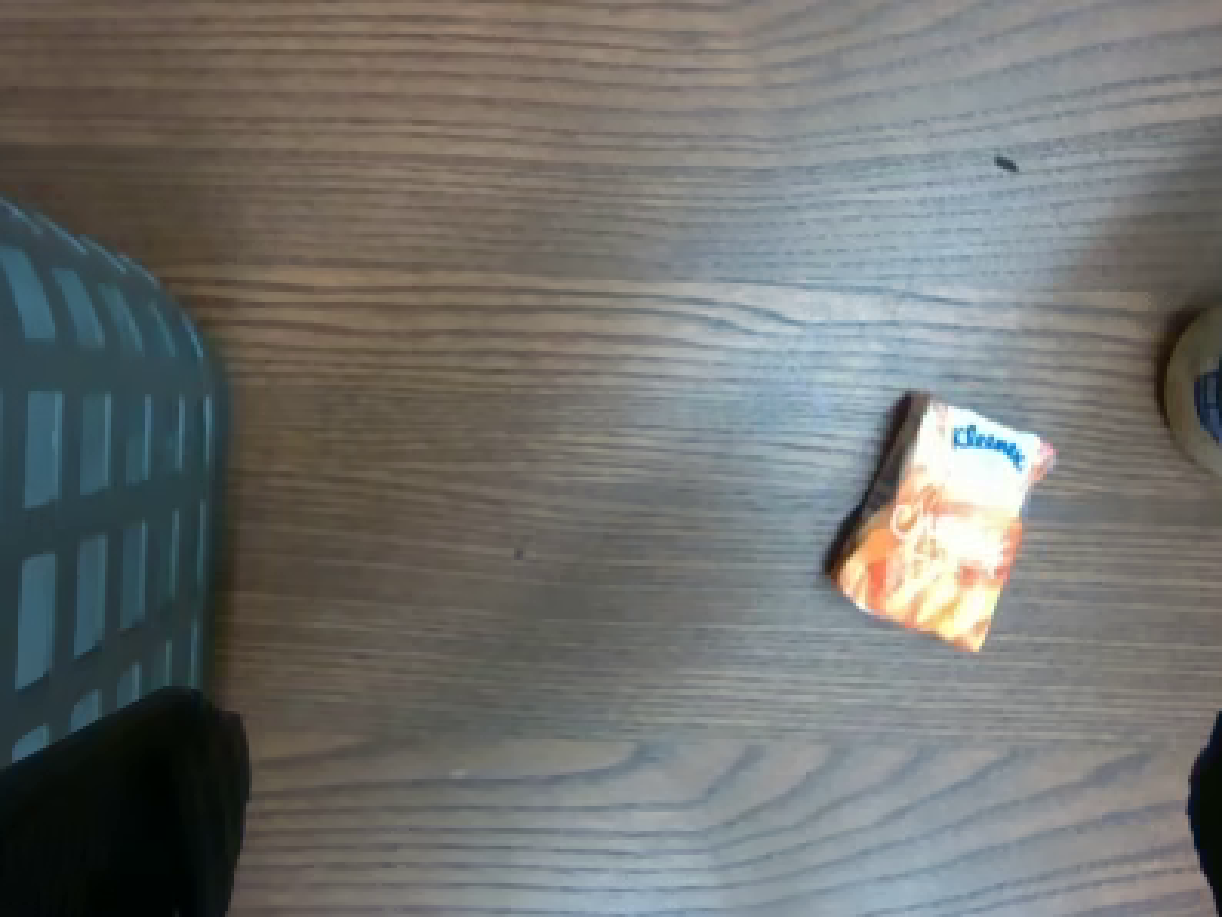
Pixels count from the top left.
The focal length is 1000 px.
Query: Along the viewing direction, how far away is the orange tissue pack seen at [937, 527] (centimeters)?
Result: about 32.5 cm
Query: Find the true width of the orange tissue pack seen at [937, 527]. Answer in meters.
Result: about 0.051 m
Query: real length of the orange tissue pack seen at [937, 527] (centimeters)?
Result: about 7.2 cm
